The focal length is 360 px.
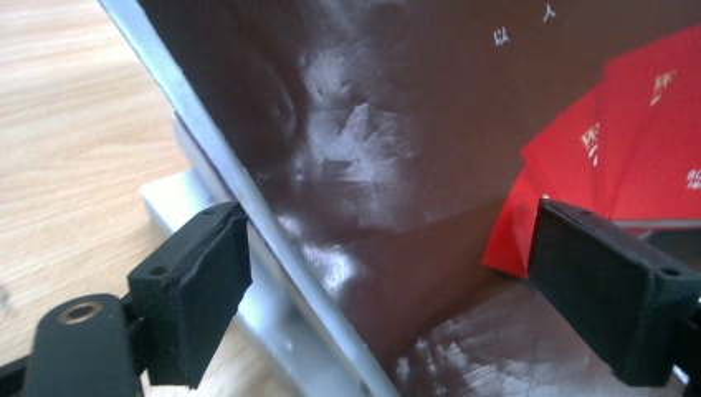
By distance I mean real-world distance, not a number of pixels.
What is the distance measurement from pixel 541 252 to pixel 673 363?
35mm

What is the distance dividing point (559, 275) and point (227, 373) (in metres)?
0.11

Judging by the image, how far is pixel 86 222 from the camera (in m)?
0.16

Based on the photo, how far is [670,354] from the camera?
0.06 metres

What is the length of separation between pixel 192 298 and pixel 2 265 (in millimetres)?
131

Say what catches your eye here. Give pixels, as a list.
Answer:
- maroon cover (397, 124)

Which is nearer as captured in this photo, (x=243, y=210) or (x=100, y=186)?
(x=243, y=210)

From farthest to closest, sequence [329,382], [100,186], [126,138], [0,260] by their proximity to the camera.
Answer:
1. [126,138]
2. [100,186]
3. [0,260]
4. [329,382]

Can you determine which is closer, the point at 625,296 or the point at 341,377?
the point at 625,296

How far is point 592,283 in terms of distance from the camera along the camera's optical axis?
0.244 feet

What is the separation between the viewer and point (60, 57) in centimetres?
23.0

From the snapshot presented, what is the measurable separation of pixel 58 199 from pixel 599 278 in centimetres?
20.5

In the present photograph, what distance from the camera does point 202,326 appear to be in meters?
0.07

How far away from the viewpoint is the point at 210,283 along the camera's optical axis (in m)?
0.07

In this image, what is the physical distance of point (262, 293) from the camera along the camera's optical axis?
0.13 meters

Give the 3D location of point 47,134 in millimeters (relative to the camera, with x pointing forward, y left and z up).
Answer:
(186, 158, 33)

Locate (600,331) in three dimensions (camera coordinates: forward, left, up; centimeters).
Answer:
(7.2, -5.1, -2.7)

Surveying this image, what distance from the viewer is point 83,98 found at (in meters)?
0.21
